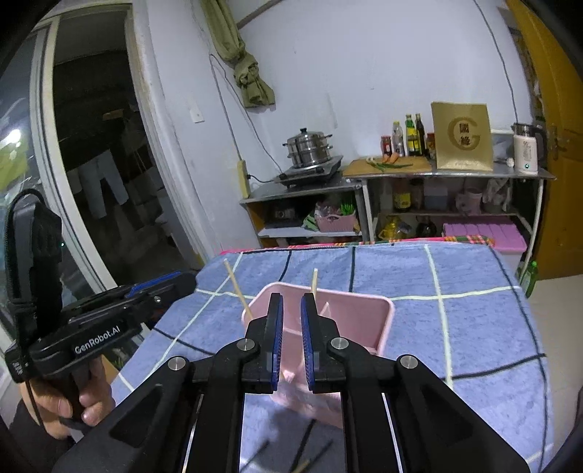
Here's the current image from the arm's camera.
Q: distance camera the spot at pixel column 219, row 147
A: 1182 millimeters.
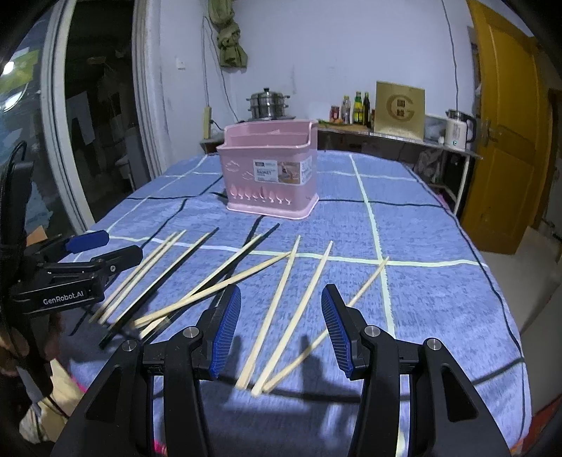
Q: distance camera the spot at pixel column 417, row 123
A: 891 millimeters.
